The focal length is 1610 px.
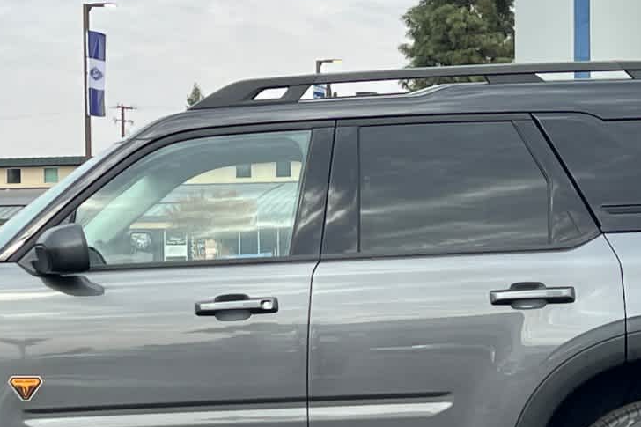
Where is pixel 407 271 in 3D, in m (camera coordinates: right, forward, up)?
(0.32, 5.93, -0.21)

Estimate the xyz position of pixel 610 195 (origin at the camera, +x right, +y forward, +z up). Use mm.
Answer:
(1087, 6118, 64)

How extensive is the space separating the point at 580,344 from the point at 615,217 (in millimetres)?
523

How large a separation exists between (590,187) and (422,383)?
1.00m

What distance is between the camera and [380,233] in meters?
6.04

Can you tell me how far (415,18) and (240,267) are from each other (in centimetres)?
5467

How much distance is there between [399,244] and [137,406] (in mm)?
1145

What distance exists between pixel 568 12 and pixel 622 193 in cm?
732

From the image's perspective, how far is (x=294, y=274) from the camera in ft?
19.4

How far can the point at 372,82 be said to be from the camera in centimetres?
627

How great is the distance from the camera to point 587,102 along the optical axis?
6219 mm

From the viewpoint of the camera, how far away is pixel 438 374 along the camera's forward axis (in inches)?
230

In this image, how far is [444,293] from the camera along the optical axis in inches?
232

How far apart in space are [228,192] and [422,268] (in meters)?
0.79

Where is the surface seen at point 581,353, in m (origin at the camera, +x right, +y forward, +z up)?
(0.95, 5.90, -0.51)

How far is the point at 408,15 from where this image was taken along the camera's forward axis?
60.3m

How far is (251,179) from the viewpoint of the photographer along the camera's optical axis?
624 cm

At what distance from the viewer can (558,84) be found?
623cm
